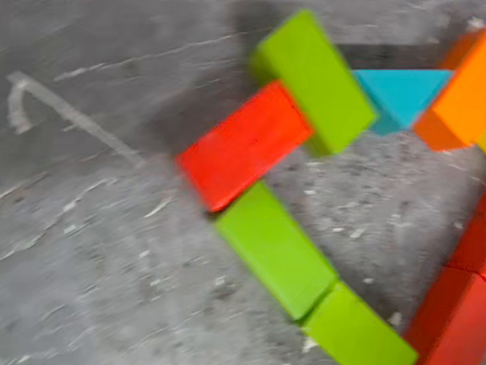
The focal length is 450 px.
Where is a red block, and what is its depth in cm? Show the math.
Location: (262, 131)
Edges: (194, 187), (294, 107)
Apparent size = √((294 − 194)² + (187 − 107)²) = 128 px
True size ≈ 5.8 cm
Distance = focal length × true size ÷ apparent size = 450 × 5.8 ÷ 128 = 20.4 cm
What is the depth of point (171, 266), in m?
0.228
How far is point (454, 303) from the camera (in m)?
0.240
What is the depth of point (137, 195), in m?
0.222
